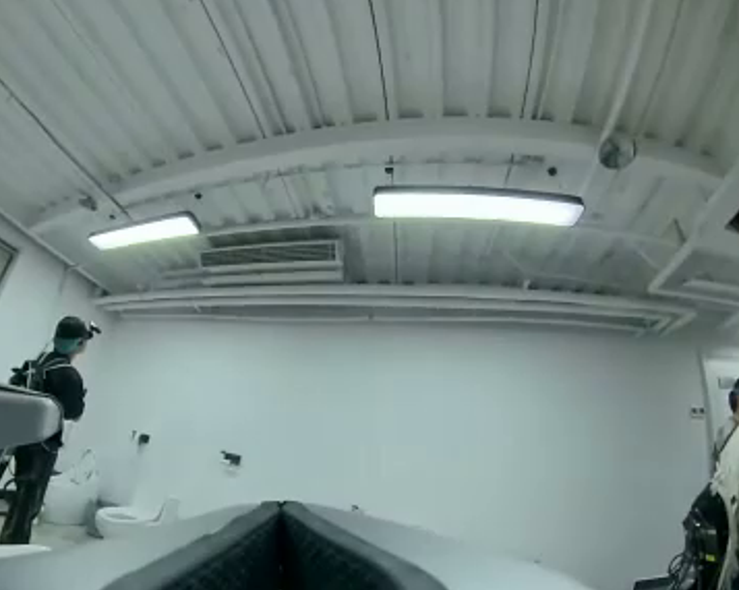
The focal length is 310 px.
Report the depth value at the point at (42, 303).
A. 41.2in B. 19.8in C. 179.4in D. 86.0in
D. 86.0in

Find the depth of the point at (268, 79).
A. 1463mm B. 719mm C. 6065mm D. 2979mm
A. 1463mm

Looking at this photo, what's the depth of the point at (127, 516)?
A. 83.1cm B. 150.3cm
B. 150.3cm

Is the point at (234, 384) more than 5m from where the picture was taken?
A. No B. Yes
A. No

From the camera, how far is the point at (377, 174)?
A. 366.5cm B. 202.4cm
B. 202.4cm

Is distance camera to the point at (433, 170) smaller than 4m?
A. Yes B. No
A. Yes

